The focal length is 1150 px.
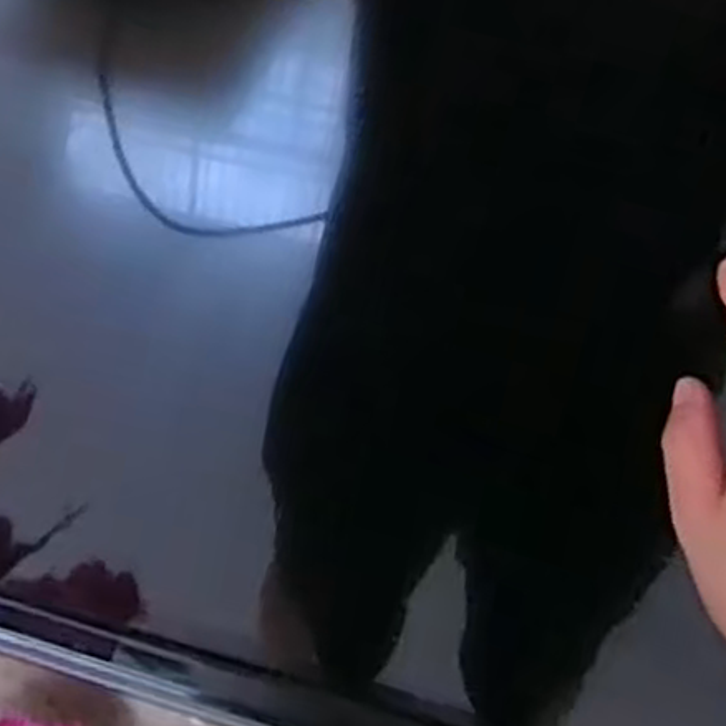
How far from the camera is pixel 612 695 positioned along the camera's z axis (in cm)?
129.1

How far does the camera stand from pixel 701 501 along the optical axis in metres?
0.42

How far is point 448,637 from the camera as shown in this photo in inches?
49.16

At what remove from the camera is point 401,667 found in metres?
1.26
